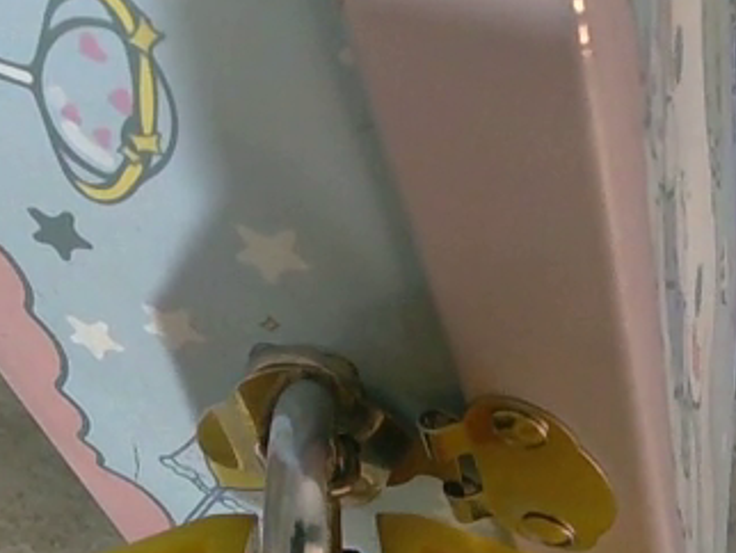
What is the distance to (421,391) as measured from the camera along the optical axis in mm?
83

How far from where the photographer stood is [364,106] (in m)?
0.063

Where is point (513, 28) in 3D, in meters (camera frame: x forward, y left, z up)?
(0.055, -0.009, 0.015)

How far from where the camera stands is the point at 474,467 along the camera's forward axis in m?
0.086

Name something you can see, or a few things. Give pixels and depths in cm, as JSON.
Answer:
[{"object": "brass hasp", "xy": [522, 467], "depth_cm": 8.4}]

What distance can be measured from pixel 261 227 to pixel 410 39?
0.94 inches

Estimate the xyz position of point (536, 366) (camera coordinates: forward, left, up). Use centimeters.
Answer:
(7.6, -1.4, -0.7)

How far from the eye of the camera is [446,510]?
0.092 m

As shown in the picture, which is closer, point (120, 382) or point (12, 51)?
point (12, 51)

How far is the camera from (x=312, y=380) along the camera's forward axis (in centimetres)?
8.1

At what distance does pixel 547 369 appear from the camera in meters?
0.075

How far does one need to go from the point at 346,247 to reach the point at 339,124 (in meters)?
0.012

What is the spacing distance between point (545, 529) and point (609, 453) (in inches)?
0.47

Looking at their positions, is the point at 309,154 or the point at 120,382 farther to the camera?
the point at 120,382

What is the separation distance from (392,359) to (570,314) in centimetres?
1.8

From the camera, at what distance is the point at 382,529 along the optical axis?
0.086 meters

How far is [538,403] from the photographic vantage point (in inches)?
3.10
